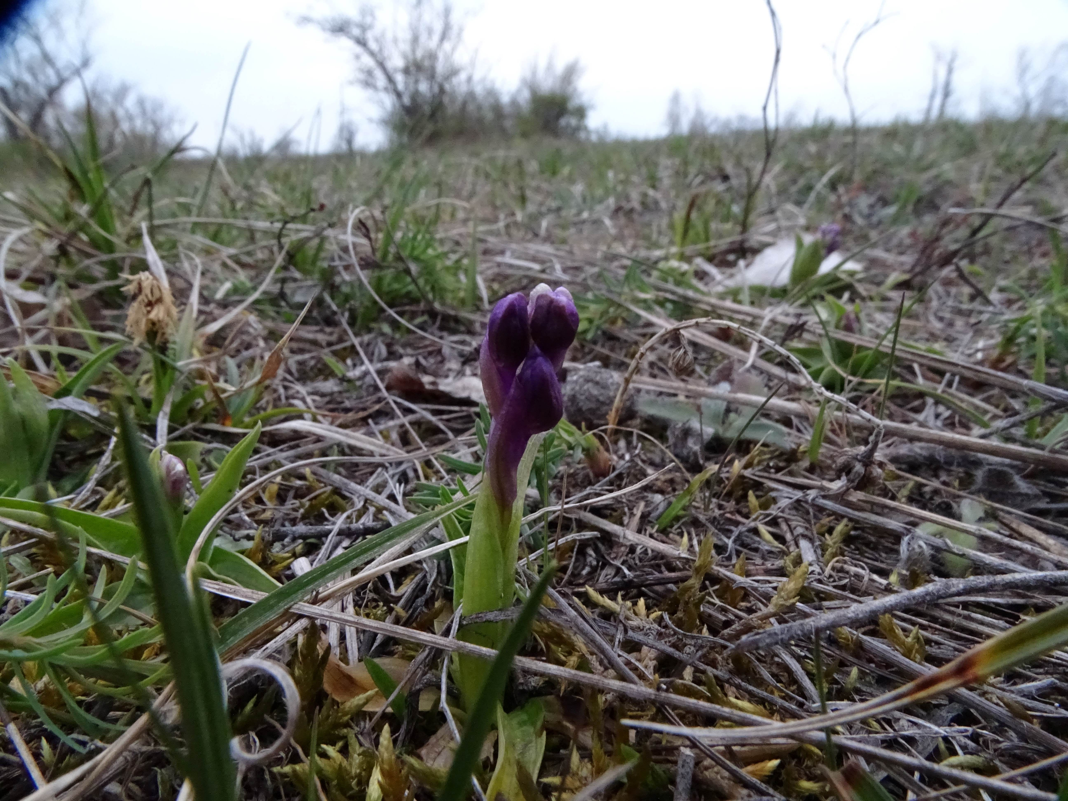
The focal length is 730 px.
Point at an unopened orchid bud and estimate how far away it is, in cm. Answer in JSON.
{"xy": [505, 467], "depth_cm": 13.5}
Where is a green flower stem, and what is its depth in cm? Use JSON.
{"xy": [490, 573], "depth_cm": 13.8}
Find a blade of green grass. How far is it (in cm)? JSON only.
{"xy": [326, 575], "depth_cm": 14.0}
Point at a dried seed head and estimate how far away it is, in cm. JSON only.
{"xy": [150, 309], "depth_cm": 23.4}
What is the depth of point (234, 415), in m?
0.23
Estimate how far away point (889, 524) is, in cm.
18.9
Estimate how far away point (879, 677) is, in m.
0.15
